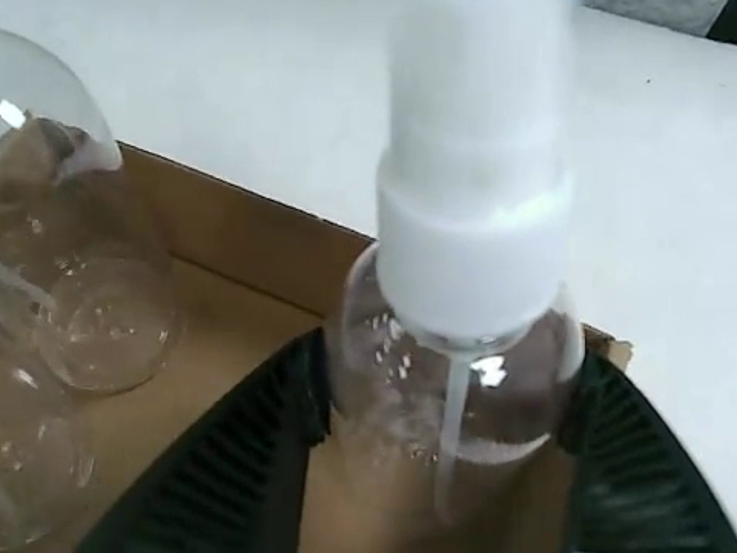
[request] Which one is more distant from the lens: the point at <298, 400> or the point at <157, 307>?
[reply] The point at <157, 307> lies farther out.
[request] The point at <648, 370>: more than 8.4 centimeters from the lens or not?
[reply] Yes.
[request] What's the range from the camera to the point at <272, 162>?
[reply] 22.3 centimeters from the camera.
[request] distance camera the point at <261, 59>
[reply] It's about 24.3 centimeters away.
[request] Tell me the distance between the point at <261, 59> and the point at <272, 162>.
[reply] Estimated: 4.3 centimeters.
[request] Estimate the distance that separates the point at <157, 307> and the point at <298, 400>.
[reply] That's roughly 8.6 centimeters.
